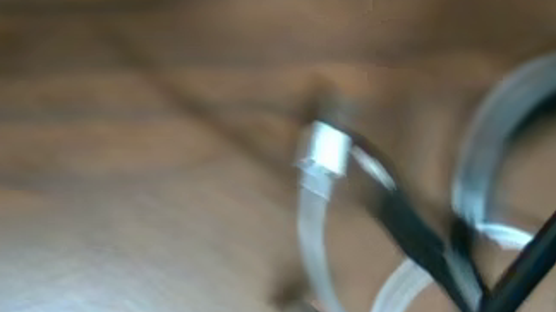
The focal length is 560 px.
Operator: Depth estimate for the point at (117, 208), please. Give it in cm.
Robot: 17.3
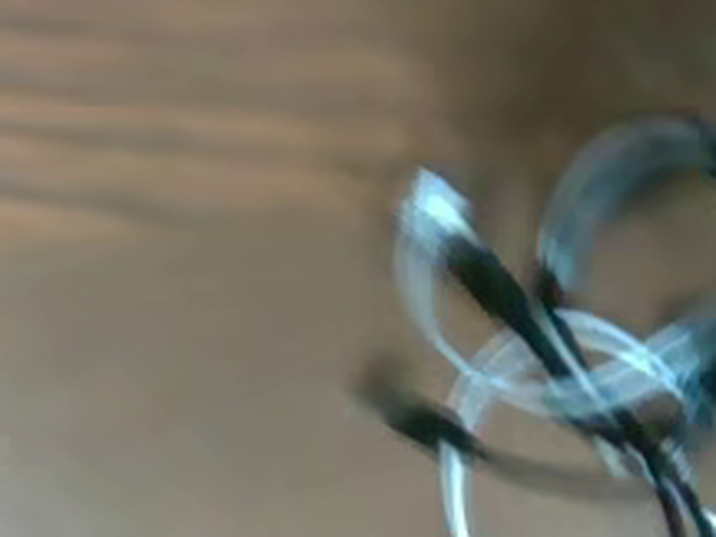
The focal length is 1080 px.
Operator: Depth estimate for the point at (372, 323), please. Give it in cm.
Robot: 36.5
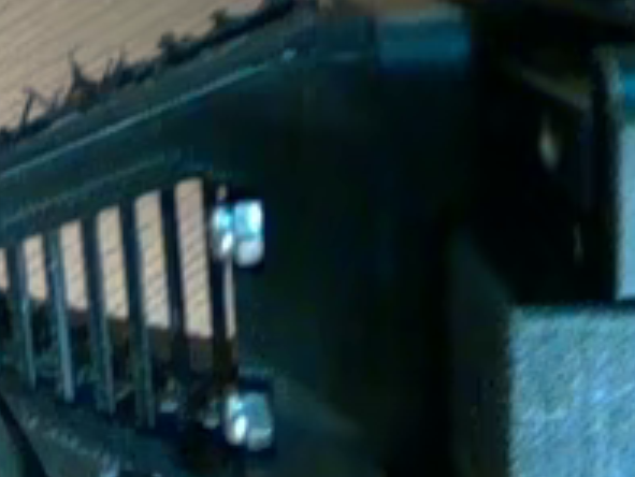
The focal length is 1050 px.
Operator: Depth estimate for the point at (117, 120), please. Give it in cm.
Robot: 10.8
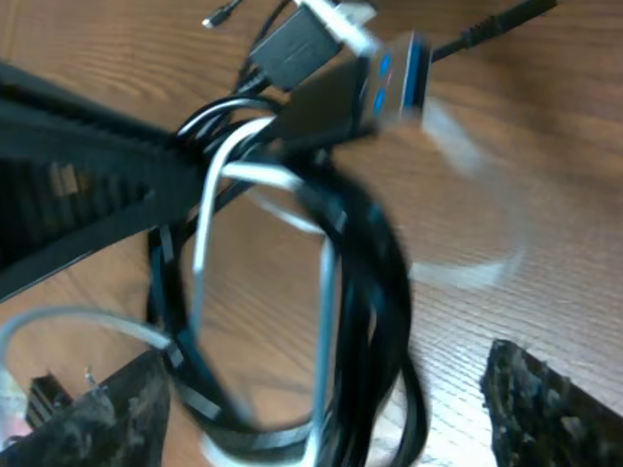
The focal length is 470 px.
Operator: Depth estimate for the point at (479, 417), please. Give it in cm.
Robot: 26.7
